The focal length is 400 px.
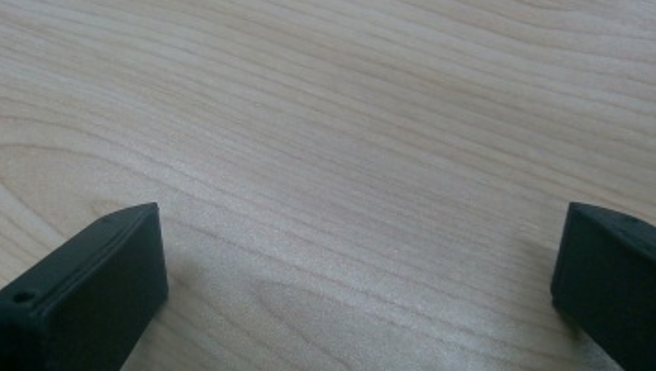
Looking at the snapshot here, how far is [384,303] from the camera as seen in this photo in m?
0.095

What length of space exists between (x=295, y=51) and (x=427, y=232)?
0.236 feet

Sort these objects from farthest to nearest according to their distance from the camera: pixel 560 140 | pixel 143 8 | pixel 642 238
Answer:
1. pixel 143 8
2. pixel 560 140
3. pixel 642 238

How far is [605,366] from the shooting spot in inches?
3.48

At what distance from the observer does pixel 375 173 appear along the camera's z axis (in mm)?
111

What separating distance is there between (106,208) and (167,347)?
0.135 ft

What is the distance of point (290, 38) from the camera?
13.4 centimetres

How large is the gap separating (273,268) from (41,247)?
0.197 feet

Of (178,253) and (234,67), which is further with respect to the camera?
(234,67)

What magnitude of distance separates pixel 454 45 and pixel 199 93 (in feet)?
0.273

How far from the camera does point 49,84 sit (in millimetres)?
125

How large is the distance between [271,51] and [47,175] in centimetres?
7.5

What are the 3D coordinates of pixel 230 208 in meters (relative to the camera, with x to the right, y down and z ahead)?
(-0.026, 0.006, 0.106)

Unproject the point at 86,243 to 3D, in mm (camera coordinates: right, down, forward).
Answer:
(-38, 9, 62)

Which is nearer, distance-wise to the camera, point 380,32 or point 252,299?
point 252,299

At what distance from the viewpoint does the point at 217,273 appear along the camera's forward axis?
98 millimetres

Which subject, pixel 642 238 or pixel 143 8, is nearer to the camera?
pixel 642 238

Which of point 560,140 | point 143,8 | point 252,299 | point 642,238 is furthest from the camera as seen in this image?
point 143,8

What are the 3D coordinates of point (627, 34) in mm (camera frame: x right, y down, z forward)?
(99, -50, 134)

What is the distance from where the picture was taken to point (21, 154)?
0.113 meters

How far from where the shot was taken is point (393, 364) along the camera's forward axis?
0.089 m

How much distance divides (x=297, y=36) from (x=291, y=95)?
0.025 m

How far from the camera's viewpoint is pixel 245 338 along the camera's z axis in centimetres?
9.1
